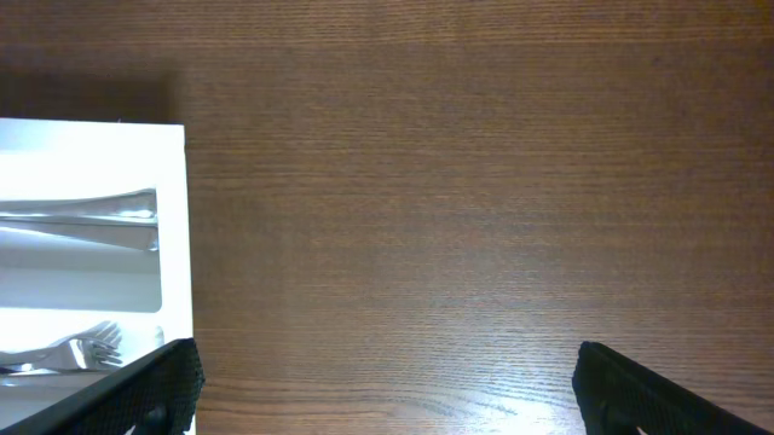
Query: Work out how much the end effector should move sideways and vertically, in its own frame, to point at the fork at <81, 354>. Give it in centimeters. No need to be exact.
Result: left 22, then down 14
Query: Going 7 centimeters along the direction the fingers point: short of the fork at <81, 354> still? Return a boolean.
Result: True
